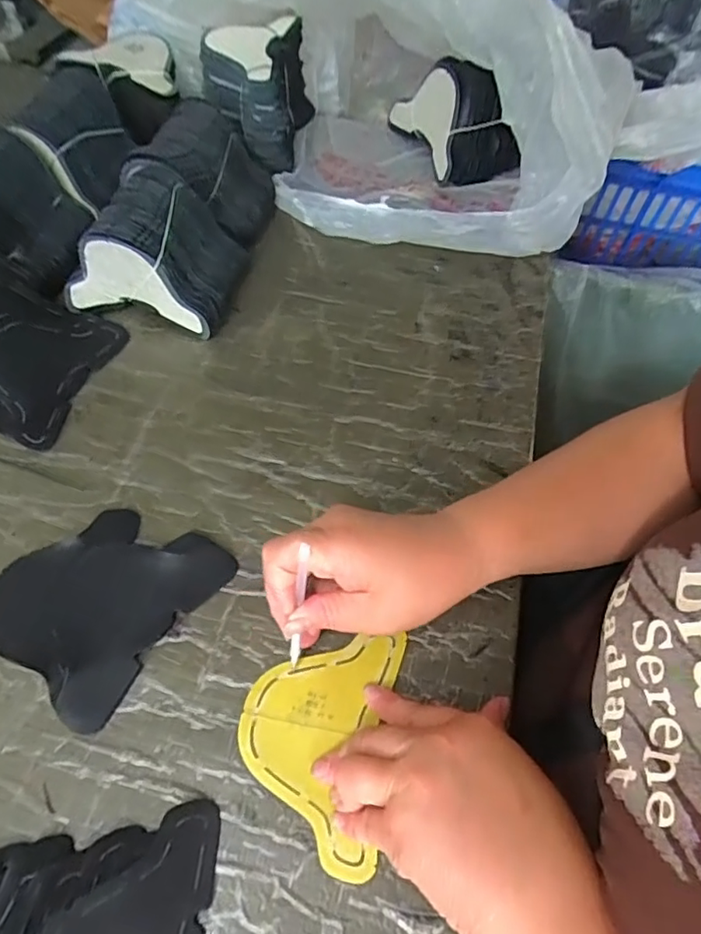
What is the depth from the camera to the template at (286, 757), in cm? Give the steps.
Edges: (363, 635), (331, 877)
Actual size across the view ≈ 14.4 cm
Apparent size = √((363 - 331)² + (877 - 635)²) = 244 px
Focal length ≈ 570 px
Distance = focal length × actual size / apparent size = 570 × 14.4 / 244 = 33.6 cm
